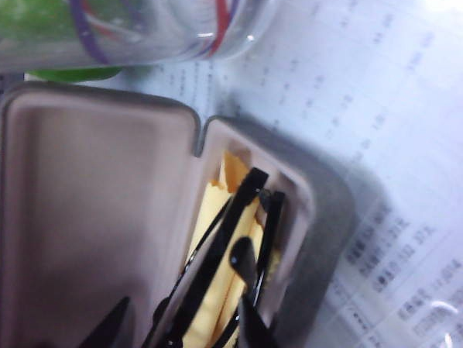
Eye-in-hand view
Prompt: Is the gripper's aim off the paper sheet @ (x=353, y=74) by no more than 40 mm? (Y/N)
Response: N

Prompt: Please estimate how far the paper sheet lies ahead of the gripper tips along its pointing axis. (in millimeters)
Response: 30

